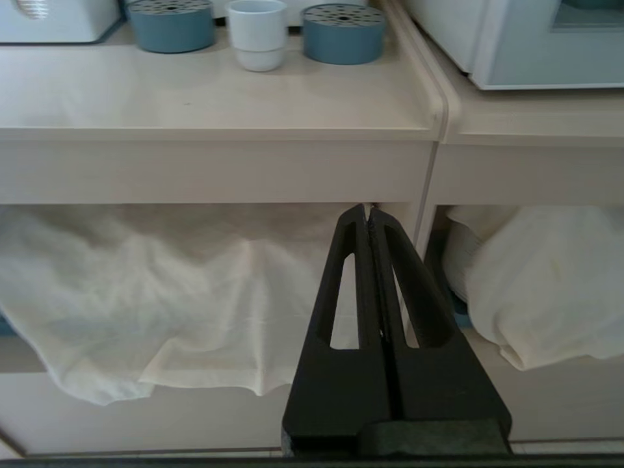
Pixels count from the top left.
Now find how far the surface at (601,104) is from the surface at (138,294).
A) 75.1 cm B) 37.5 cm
A) 75.1 cm
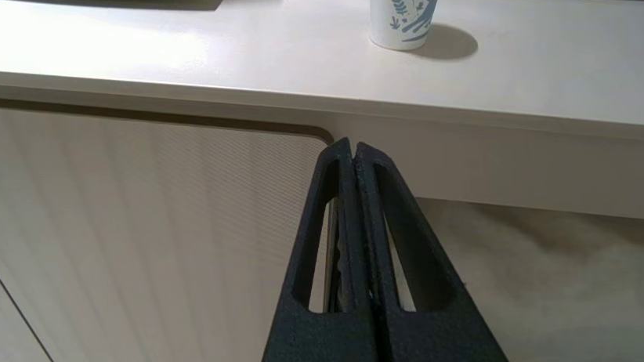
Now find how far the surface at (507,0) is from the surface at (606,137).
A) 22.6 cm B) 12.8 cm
A) 22.6 cm
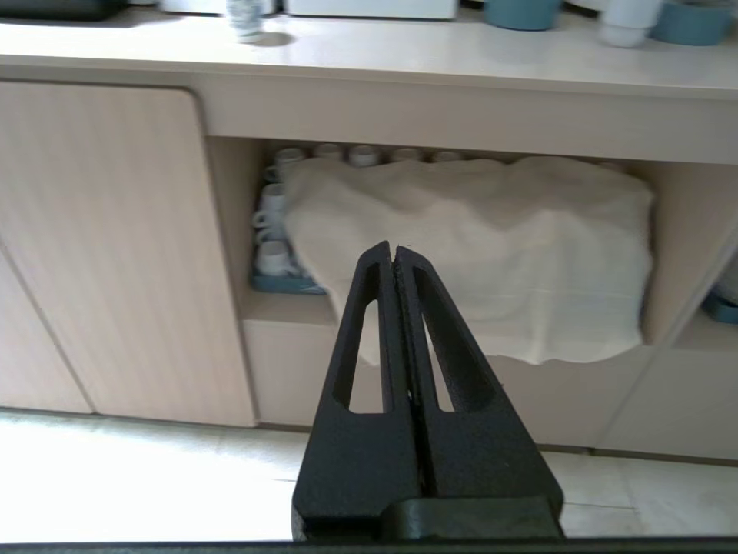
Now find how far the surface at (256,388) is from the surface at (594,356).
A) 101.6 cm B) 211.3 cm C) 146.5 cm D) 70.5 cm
D) 70.5 cm
